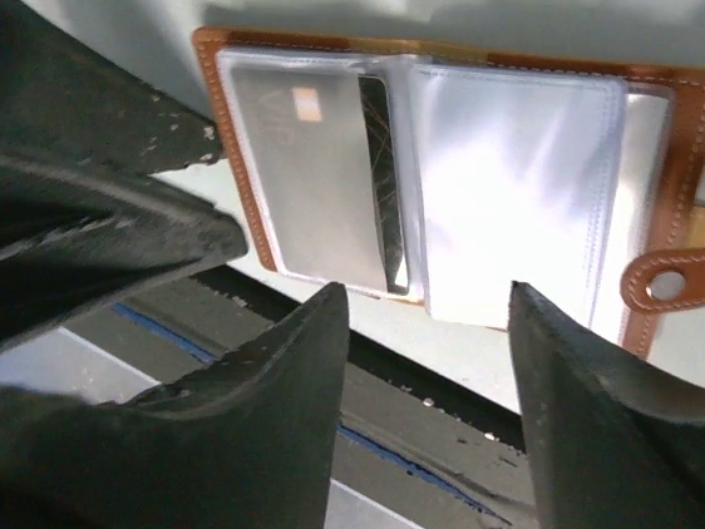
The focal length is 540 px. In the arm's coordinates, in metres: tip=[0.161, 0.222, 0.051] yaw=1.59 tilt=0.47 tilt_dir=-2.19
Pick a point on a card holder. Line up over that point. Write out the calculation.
Card holder: pixel (619, 227)
Spot straight below the gripper: (469, 225)
Offset right in the picture ~ 0.045 m
Offset up in the picture ~ 0.008 m
Picture right, in the arm's axes = (cos(yaw), sin(yaw)) = (cos(1.59), sin(1.59)) = (-0.019, 1.000)
Picture up, in the arm's axes = (-sin(yaw), cos(yaw)) = (-1.000, -0.019)
Move = offset right * picture right + offset up * picture up = 0.045 * (-0.019, 1.000) + 0.008 * (-1.000, -0.019) = (-0.009, 0.045) m
Target = tip + move = (0.161, 0.222) + (-0.009, 0.045) = (0.152, 0.267) m
Length of the move = sqrt((-0.009)**2 + 0.045**2) = 0.046 m
Already lined up (within 0.02 m)? 0.046 >= 0.02, so no
